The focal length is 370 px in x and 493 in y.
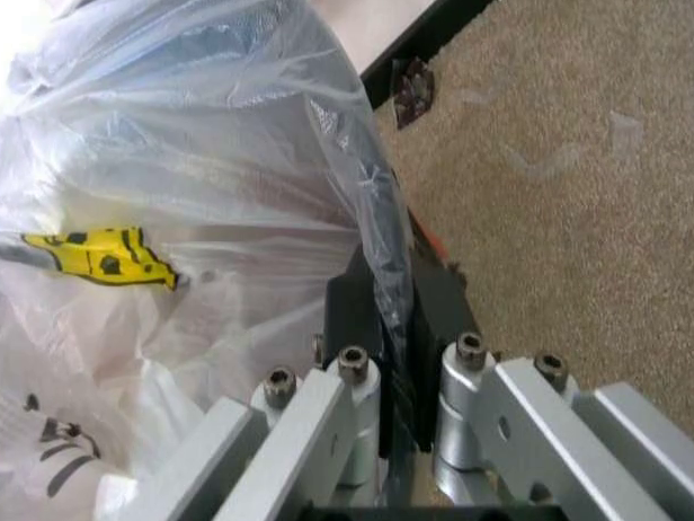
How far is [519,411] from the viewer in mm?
72

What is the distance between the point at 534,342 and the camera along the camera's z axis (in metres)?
0.34

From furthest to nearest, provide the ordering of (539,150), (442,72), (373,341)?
(442,72) > (539,150) > (373,341)

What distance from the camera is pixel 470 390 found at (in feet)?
0.28

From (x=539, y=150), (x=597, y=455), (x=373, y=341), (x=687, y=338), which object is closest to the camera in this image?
(x=597, y=455)

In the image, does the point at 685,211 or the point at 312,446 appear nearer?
the point at 312,446

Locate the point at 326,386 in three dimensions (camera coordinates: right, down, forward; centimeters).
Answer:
(-0.4, 2.0, 7.6)

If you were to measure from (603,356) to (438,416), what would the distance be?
0.29m

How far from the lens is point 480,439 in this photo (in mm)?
87

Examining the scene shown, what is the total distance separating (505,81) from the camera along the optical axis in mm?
411

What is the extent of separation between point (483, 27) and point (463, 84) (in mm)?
55

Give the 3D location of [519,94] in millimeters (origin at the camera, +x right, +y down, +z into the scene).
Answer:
(188, -135, 398)

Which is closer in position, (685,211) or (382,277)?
(382,277)

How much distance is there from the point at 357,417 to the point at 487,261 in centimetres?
33.8

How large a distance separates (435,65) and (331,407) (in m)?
0.47

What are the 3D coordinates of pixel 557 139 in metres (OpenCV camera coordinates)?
(0.210, -0.091, 0.366)

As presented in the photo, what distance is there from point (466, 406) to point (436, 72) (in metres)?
0.44

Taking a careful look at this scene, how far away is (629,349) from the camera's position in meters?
0.30

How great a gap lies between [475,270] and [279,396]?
13.73 inches

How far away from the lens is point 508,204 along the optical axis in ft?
1.26

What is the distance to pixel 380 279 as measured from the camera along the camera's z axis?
10.4cm

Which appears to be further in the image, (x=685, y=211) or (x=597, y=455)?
(x=685, y=211)

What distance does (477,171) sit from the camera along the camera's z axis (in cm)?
41.4
